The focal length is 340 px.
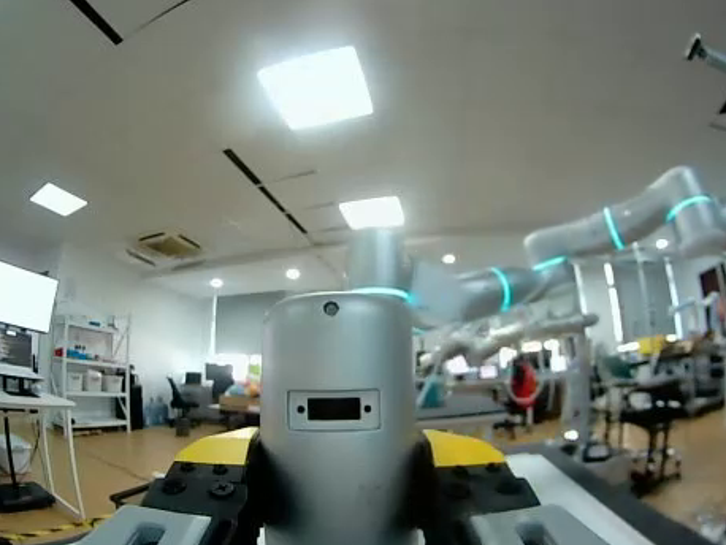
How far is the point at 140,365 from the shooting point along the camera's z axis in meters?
4.288

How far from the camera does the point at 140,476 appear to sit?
1.990m

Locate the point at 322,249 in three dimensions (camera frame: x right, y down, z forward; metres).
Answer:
(-0.528, -0.303, 4.386)

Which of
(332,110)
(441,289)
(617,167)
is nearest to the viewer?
(441,289)

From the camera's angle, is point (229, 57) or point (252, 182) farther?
point (252, 182)

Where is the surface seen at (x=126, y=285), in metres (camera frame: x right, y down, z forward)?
(-3.696, 0.168, 4.315)

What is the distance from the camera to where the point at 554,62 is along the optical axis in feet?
5.258

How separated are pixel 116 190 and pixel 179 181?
750 millimetres

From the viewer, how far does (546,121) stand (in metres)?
2.159

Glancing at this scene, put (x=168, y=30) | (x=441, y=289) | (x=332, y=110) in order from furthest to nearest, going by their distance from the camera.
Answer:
(x=332, y=110)
(x=168, y=30)
(x=441, y=289)

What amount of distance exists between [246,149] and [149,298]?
12.240 ft

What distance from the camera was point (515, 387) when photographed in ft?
12.427

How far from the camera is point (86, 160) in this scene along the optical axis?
2.074 meters

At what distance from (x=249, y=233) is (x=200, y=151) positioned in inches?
63.90

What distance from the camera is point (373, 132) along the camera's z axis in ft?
7.820

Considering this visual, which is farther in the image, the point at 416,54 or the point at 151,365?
the point at 151,365

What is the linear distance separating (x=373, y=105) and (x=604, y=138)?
2.043m

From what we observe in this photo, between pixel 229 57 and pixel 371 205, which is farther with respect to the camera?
pixel 371 205

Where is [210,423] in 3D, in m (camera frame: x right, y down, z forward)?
(-2.483, 2.459, 4.676)

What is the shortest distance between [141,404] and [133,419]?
10.92 inches

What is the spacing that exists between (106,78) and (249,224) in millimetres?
2382

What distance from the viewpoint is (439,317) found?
0.589 metres

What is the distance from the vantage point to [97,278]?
3.814m
